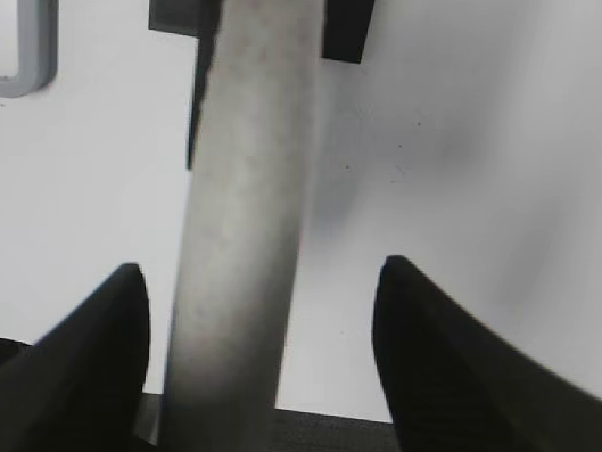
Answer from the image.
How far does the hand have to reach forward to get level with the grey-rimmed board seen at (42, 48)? 105 mm
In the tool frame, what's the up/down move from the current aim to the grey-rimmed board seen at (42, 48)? 36 mm up
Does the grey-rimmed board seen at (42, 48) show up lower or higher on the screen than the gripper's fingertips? higher
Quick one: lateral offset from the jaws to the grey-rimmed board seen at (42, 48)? 76 mm to the left
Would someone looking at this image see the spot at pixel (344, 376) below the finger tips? yes
